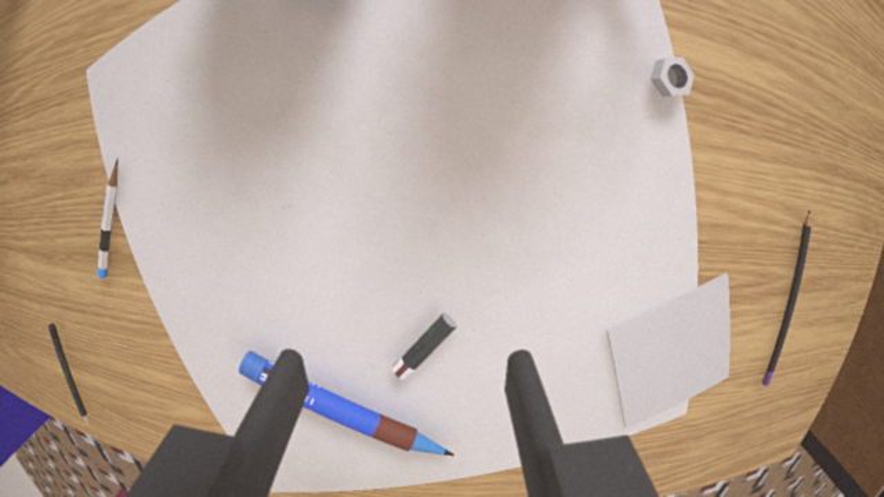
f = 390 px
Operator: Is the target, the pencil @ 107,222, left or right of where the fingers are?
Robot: left
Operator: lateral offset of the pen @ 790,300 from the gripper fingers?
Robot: 26.6 centimeters to the right
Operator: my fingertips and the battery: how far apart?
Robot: 8.3 centimeters
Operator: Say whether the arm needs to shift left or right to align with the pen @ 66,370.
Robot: left
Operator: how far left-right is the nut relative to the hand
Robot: 13.5 centimeters to the right
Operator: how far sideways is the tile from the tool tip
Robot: 15.8 centimeters to the right
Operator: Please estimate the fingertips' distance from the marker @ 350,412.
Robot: 11.8 centimeters
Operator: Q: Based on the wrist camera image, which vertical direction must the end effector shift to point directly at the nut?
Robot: up
